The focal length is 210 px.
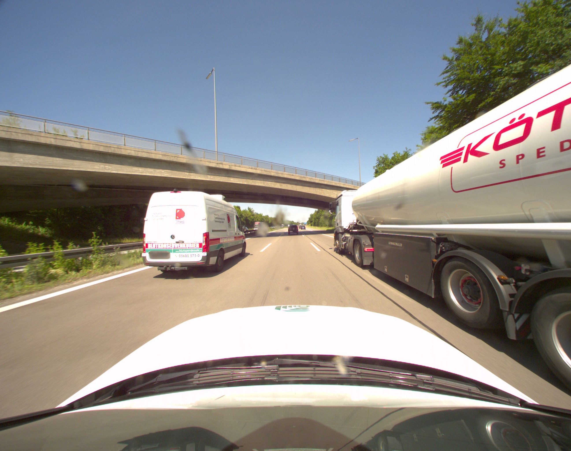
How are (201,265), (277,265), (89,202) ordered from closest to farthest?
1. (201,265)
2. (277,265)
3. (89,202)

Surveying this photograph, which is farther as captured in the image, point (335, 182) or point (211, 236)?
point (335, 182)

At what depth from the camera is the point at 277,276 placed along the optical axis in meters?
6.44

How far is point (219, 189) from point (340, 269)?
22.9 metres

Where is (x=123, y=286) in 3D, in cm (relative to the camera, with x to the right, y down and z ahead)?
(-444, 165, 573)

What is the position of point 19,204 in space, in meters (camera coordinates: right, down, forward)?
(-26.30, -1.89, 20.83)

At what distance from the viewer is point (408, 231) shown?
15.6 ft

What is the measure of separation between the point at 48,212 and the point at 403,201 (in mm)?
39403

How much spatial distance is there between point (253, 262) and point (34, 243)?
6.68 m

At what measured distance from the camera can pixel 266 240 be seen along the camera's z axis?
73.8 ft

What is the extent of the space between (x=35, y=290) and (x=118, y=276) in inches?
66.8

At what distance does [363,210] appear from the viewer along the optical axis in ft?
26.8

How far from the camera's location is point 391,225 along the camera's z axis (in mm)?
5364

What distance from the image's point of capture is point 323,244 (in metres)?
17.2

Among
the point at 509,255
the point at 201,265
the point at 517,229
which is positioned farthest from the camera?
the point at 201,265

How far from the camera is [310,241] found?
66.5 feet

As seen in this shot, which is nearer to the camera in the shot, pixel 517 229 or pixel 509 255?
pixel 517 229

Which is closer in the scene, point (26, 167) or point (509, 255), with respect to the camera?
point (509, 255)

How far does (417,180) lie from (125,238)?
4467cm

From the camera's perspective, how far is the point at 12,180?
15.6 meters

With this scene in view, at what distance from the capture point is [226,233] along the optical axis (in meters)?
8.05

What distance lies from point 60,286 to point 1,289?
963 millimetres

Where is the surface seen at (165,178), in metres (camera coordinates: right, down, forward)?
(-11.38, -4.18, 19.53)
